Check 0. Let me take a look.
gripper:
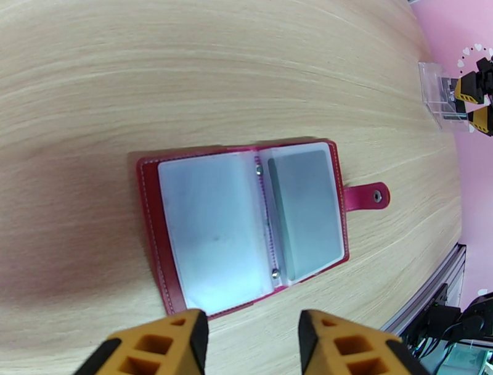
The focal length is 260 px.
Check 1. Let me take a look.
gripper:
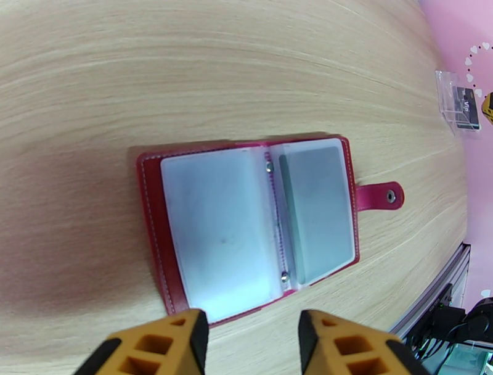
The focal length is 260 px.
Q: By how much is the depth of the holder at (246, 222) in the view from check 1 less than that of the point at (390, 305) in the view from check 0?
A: 116 millimeters
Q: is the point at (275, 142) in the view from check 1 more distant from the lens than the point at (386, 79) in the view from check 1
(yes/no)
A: no
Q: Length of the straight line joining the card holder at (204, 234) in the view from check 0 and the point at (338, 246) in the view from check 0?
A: about 113 millimeters
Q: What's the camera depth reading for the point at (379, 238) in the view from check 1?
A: about 224 millimeters
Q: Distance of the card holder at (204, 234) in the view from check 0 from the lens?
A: about 146 millimeters
